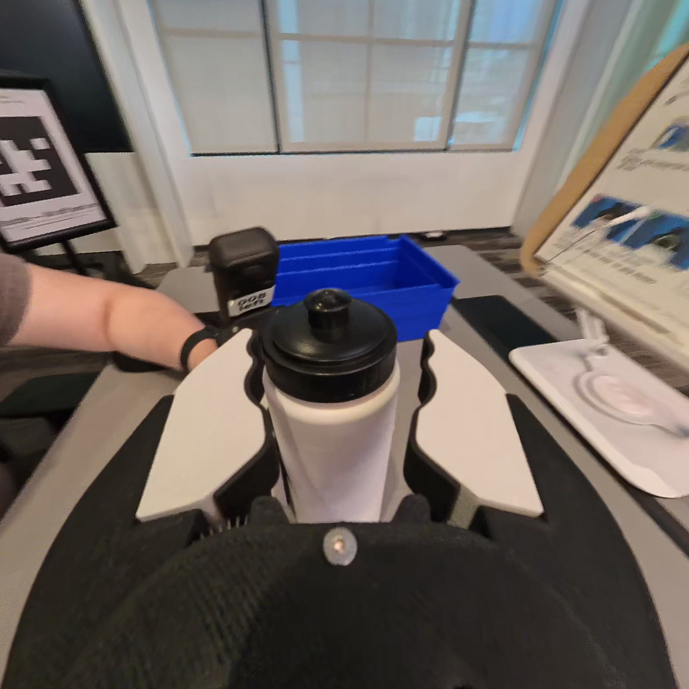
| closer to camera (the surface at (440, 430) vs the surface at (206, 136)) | The surface at (440, 430). |
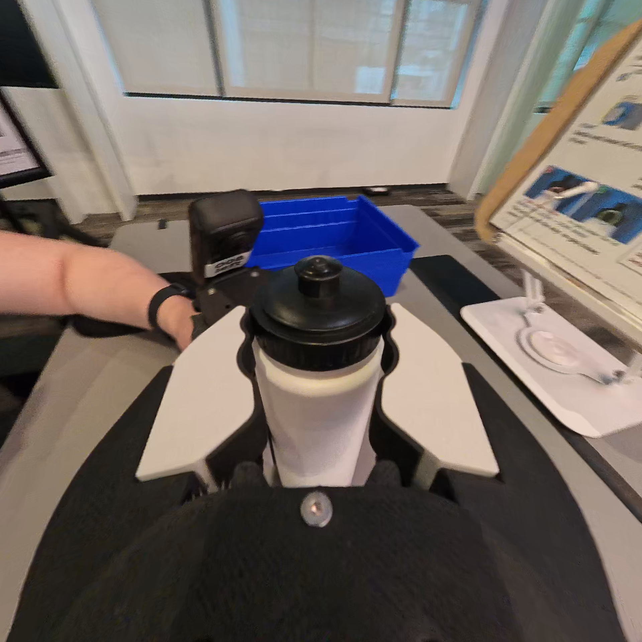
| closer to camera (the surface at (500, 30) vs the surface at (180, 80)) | The surface at (180, 80). |
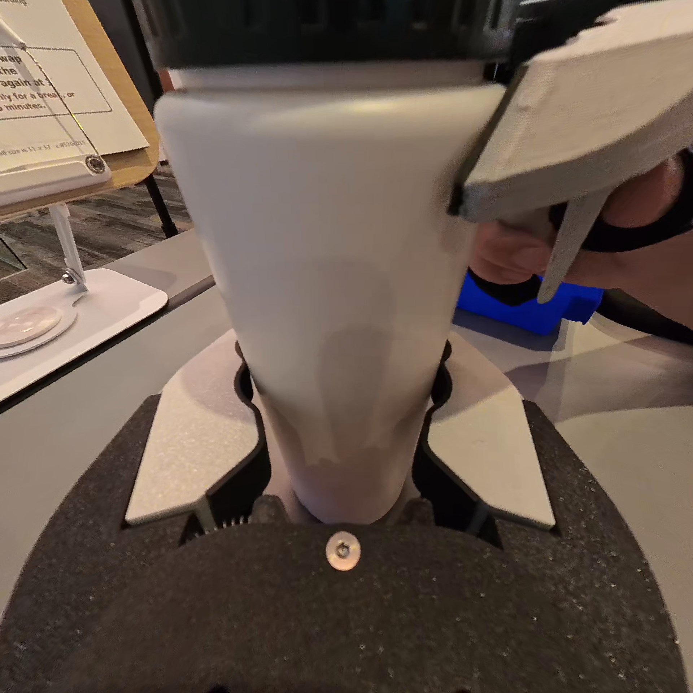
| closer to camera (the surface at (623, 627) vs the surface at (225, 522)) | The surface at (623, 627). |
